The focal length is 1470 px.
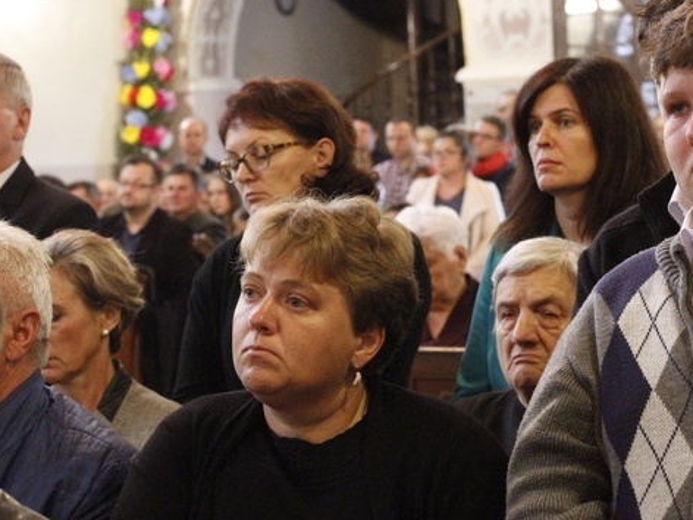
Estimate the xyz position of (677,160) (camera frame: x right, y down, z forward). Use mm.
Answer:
(407, -122, 1825)

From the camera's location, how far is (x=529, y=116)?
134 inches

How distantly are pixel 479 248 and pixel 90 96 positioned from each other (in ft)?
19.5

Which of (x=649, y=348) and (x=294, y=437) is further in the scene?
(x=294, y=437)

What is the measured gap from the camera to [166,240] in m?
6.69

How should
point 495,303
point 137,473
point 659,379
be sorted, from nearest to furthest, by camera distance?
point 659,379 < point 137,473 < point 495,303

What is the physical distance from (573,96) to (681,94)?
1503 millimetres

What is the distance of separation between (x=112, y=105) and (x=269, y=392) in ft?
34.5

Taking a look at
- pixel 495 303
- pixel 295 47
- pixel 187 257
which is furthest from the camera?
pixel 295 47

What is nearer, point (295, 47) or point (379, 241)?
point (379, 241)

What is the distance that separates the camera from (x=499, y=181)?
853cm

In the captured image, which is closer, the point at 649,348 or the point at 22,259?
the point at 649,348

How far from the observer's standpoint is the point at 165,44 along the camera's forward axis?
12367 millimetres

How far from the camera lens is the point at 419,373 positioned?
13.3 feet

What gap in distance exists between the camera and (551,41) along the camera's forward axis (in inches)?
416

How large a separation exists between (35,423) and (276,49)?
1252cm

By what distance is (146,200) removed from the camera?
7.51m

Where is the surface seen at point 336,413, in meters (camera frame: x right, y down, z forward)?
(-0.01, 0.24, 2.27)

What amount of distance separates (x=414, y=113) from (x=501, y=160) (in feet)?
16.2

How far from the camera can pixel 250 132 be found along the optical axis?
327 centimetres

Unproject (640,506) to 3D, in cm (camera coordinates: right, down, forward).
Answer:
(37, 31, 188)

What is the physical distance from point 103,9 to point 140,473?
10.5 m

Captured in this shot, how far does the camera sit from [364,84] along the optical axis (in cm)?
1509
